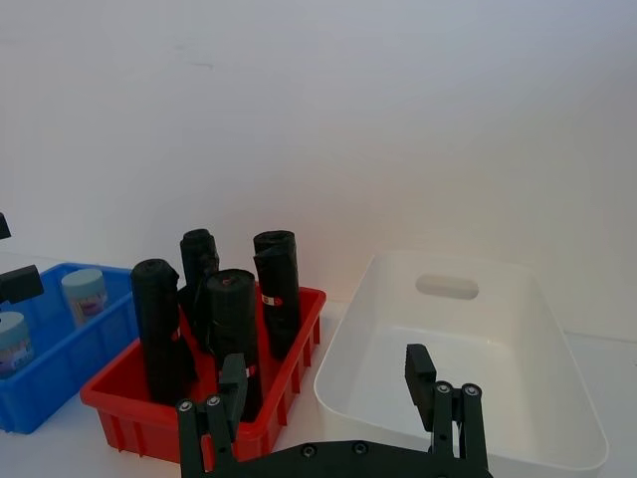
<question>Is the point at (35, 43) out past 30cm from the camera? Write 1 for yes and 0 for no.</question>
<answer>1</answer>
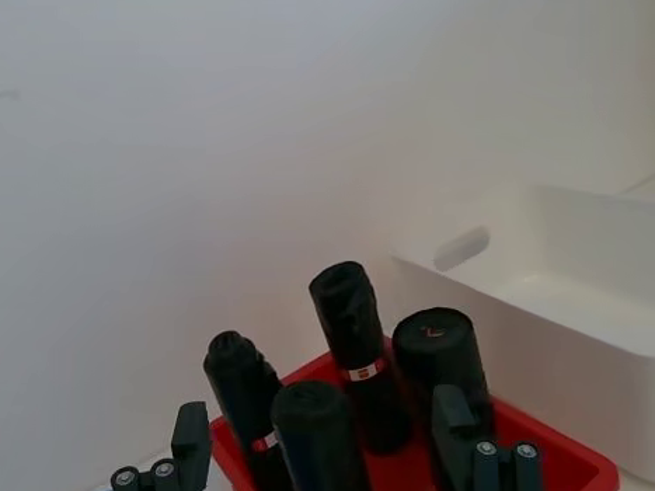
<question>Is the point at (460, 70) out past 100cm from the camera? Write 1 for yes and 0 for no.</question>
<answer>0</answer>
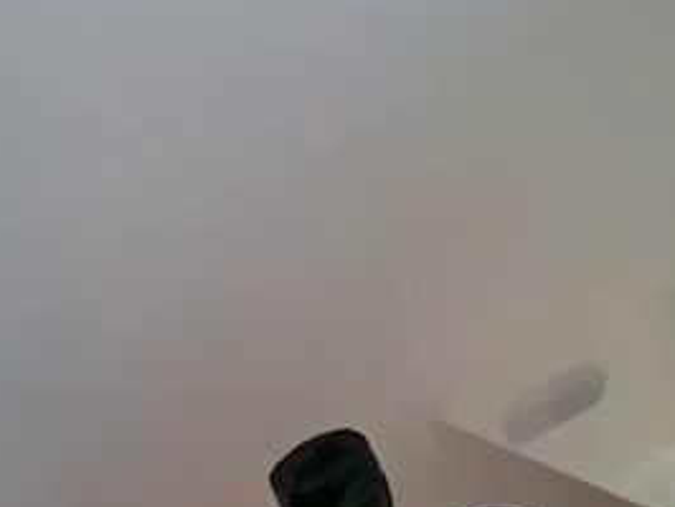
<question>Is the point at (234, 485) out past 100cm from the camera? Write 1 for yes and 0 for no.</question>
<answer>0</answer>
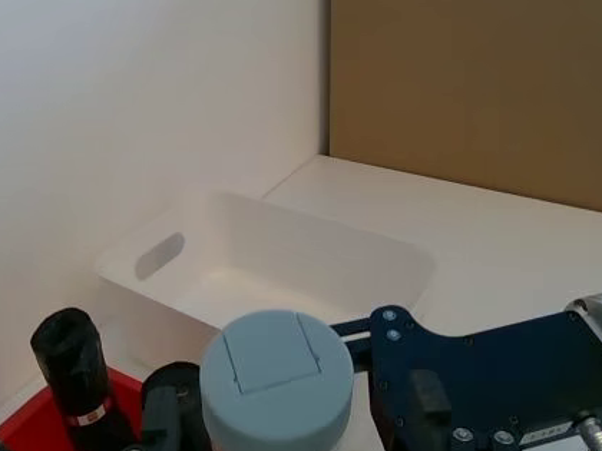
<question>Is the point at (586, 226) out past 37cm from the camera? Write 1 for yes and 0 for no.</question>
<answer>1</answer>
